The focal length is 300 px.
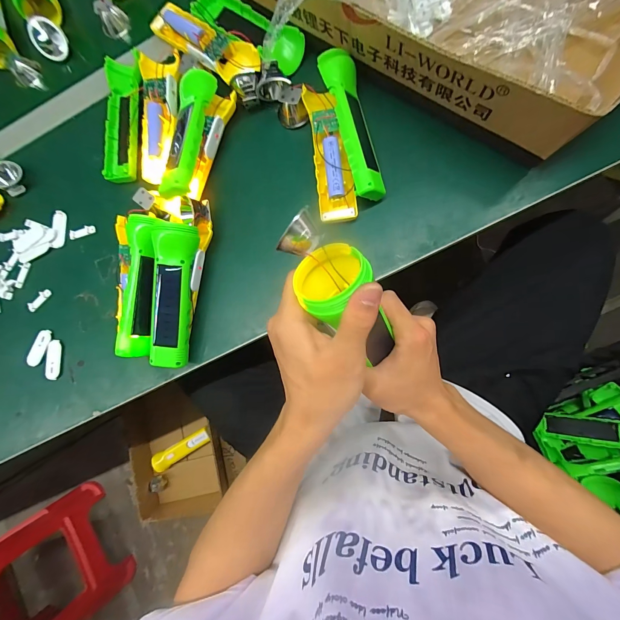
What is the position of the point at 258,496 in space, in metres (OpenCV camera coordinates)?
(-0.044, 0.157, 0.249)

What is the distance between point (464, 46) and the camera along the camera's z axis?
0.323 meters

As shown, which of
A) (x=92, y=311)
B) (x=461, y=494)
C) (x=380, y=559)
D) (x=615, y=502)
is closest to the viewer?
(x=380, y=559)

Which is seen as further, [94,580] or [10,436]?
[94,580]

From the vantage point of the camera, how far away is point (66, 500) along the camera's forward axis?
1130mm

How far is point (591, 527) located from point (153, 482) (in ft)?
3.079

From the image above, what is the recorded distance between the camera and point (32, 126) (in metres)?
0.458

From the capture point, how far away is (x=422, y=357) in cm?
24.4

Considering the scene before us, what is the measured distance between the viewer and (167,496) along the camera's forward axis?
33.81 inches

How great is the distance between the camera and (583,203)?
1036 millimetres

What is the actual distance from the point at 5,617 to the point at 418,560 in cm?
175.3

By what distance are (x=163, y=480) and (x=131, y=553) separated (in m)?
0.641

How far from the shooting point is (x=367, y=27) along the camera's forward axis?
28.6 cm

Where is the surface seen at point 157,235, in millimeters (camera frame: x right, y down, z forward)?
(-166, -81, 323)

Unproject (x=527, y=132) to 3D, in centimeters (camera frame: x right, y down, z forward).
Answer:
(21.0, -17.1, 28.5)

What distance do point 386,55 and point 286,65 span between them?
0.132 meters

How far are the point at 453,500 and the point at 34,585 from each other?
1.831 meters

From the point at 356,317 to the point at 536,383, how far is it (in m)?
0.390

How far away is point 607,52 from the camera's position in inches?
12.04

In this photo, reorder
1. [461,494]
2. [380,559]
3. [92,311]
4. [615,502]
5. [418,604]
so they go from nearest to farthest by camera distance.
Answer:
[418,604], [380,559], [461,494], [92,311], [615,502]

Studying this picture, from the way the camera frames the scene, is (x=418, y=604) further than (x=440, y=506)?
No

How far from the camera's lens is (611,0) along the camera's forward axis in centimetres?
28.0

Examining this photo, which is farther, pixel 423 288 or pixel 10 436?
pixel 423 288
